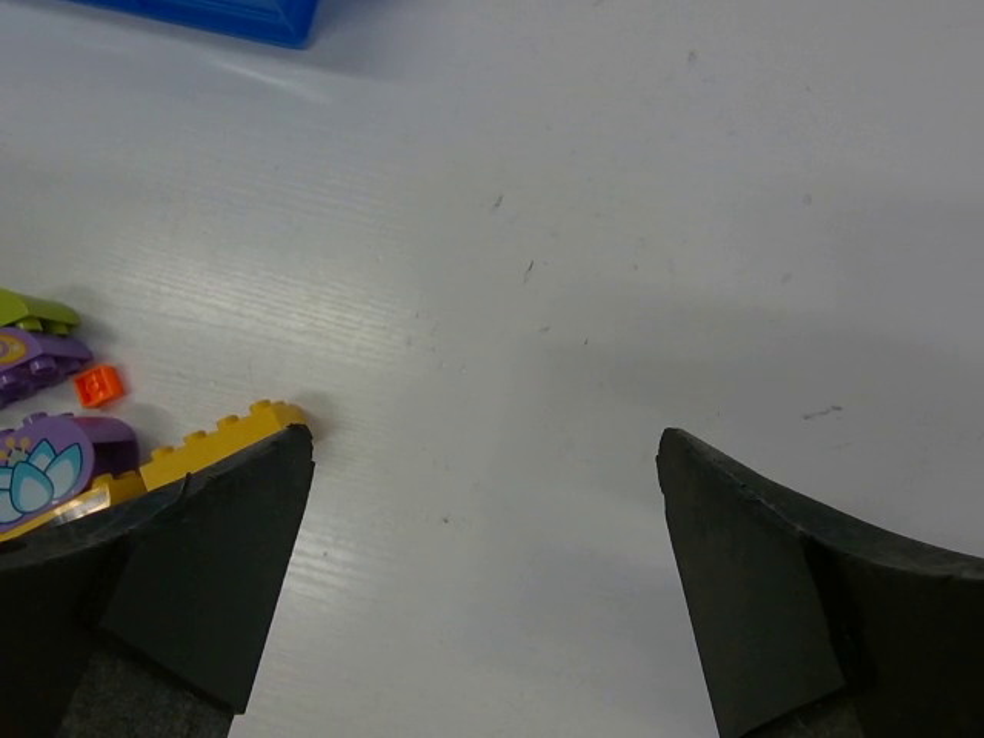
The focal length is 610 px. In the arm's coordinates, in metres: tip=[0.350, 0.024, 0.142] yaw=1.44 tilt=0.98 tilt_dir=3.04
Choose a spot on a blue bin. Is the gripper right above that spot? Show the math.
Blue bin: at (271, 22)
Where the gripper would land: (510, 436)
Gap right in the image ≈ -0.113 m
Gap up in the image ≈ 0.197 m
Image right, in the arm's axes = (cos(yaw), sin(yaw)) = (cos(1.44), sin(1.44)) = (0.130, 0.991)
Image up, in the arm's axes = (-sin(yaw), cos(yaw)) = (-0.991, 0.130)
Move = gap right × image right + gap up × image up = -0.113 × (0.130, 0.991) + 0.197 × (-0.991, 0.130) = (-0.210, -0.086) m
New position = tip + move = (0.350, 0.024) + (-0.210, -0.086) = (0.140, -0.062) m
Distance to move = √((-0.210)² + (-0.086)²) = 0.227 m
Lined up (within 0.02 m)? 0.227 ≥ 0.02, so no
